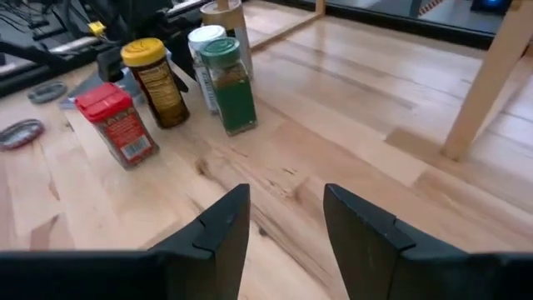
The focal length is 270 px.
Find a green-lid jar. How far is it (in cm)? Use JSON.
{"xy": [221, 54], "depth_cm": 27.5}
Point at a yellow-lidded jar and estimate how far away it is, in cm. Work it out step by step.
Pixel: (143, 53)
Edges: (137, 40), (179, 123)
Apparent size = √((179 − 137)² + (123 − 40)²) = 93 px
Real size ≈ 11.1 cm
Distance = focal length × real size ÷ apparent size = 270 × 11.1 ÷ 93 = 32.2 cm
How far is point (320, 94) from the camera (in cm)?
38.0
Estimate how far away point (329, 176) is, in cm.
27.8
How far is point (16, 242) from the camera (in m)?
0.270
